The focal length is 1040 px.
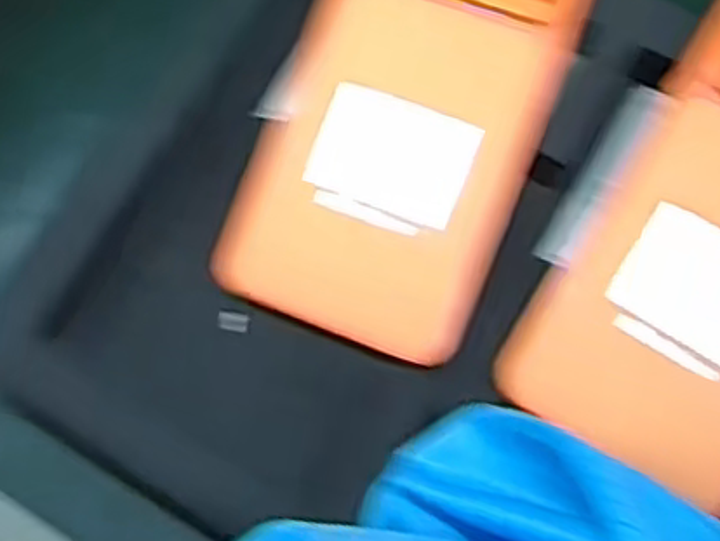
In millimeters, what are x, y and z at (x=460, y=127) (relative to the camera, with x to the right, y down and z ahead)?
(32, -46, 337)

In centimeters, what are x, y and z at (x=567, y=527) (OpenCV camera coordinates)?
(5.0, 6.2, 26.2)

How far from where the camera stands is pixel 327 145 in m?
0.338

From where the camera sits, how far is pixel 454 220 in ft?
1.093

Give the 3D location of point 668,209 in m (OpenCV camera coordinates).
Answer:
(0.094, -0.019, 0.330)

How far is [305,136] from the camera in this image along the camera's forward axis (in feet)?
1.114

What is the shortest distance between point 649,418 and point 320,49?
154 millimetres

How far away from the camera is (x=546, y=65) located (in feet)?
1.116

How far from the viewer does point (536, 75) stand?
0.339m

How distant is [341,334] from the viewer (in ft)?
1.093

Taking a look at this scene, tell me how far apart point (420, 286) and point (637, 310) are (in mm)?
67

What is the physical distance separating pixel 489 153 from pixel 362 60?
0.171 ft

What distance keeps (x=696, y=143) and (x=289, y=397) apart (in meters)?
0.150

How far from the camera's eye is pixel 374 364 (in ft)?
1.086

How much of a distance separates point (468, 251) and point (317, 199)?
51mm

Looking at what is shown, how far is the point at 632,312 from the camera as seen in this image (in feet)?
1.089

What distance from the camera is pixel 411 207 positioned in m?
0.334

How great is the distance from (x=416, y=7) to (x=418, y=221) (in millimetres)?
72
